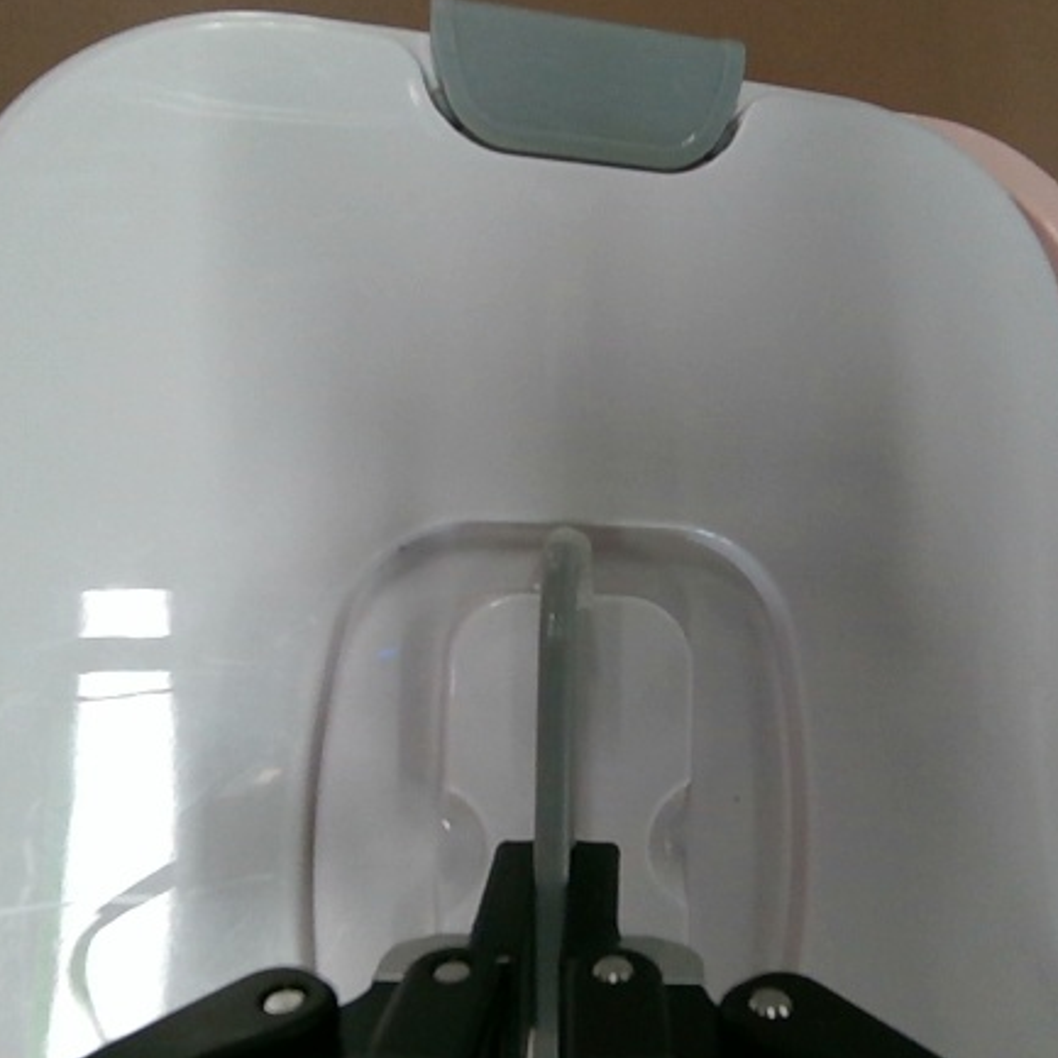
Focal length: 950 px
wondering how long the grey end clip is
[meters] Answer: Looks like 0.065 m.
